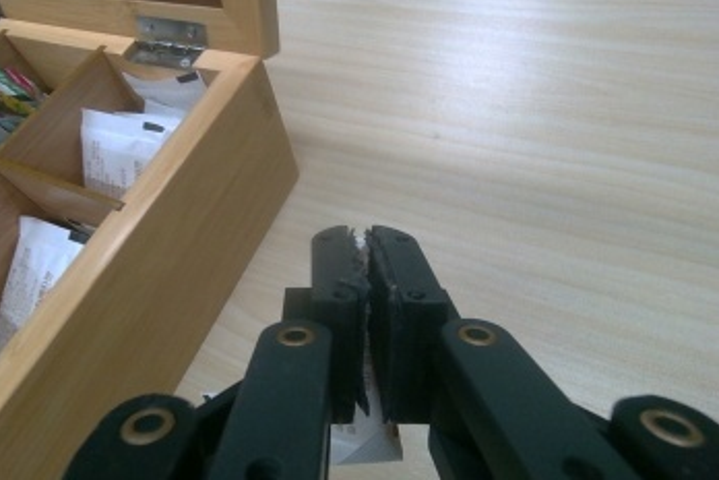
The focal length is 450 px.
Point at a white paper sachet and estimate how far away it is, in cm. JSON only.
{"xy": [46, 253], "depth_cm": 17.4}
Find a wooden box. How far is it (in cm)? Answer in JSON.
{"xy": [104, 348], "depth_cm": 14.4}
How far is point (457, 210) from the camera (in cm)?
21.1
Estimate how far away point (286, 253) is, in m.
0.214
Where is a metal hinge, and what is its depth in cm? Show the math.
Pixel: (174, 40)
Edge pixels: (167, 64), (173, 21)
Apparent size = sqrt((173 - 167)**2 + (64 - 21)**2) = 43 px
Actual size ~ 1.9 cm
Distance = focal length * actual size / apparent size = 450 * 1.9 / 43 = 19.9 cm
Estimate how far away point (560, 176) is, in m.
0.211
